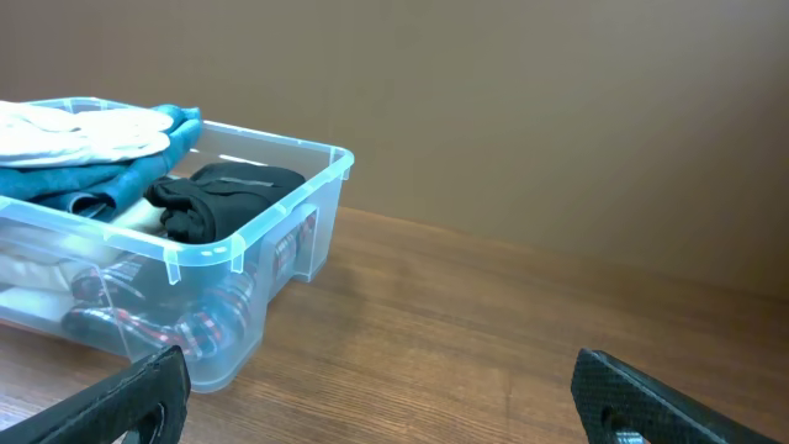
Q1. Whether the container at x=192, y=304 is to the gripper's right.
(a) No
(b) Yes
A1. (a)

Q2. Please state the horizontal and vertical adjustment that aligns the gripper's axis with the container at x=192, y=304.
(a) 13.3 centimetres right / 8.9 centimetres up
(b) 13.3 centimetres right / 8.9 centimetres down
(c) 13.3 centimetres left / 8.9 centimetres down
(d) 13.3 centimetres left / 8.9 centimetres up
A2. (c)

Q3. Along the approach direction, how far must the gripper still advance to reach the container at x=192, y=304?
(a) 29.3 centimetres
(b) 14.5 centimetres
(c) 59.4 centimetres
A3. (b)

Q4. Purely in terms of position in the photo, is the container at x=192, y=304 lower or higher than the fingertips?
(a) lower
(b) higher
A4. (b)

